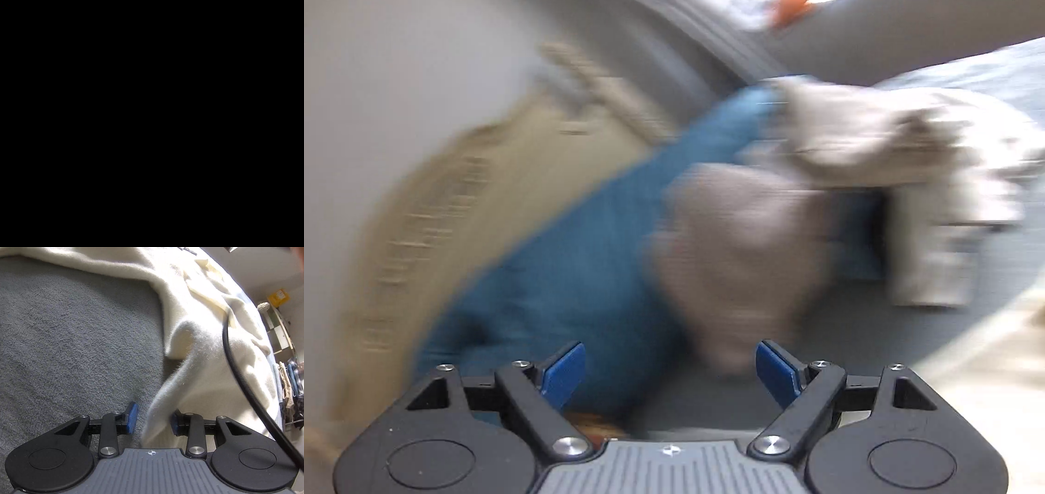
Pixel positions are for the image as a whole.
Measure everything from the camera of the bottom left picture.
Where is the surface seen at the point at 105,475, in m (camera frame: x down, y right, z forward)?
(0.041, -0.019, 0.047)

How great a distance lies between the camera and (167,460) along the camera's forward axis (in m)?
0.058

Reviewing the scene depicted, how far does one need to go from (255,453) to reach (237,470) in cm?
1.7

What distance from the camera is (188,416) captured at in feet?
0.337

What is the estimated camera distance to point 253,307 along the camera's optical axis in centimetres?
76.9

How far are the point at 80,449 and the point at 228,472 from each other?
0.069 meters

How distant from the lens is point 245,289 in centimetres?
137.1

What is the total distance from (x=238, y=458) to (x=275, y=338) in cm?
174.0

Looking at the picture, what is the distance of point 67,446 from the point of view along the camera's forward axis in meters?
0.060

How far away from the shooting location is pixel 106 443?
0.224 ft

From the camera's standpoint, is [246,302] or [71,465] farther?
[246,302]

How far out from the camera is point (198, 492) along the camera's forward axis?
3.8 centimetres

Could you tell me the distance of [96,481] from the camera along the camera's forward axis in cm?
4.3

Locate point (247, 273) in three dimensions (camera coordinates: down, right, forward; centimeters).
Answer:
(-112.8, 109.9, 119.3)

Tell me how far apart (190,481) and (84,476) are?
1.65 inches

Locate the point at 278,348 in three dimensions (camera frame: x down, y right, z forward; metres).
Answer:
(-0.230, 1.307, 1.138)

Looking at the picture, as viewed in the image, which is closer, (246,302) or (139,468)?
(139,468)

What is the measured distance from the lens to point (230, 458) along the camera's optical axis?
2.08 inches

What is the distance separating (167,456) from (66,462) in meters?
0.047

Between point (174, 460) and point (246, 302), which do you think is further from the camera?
point (246, 302)
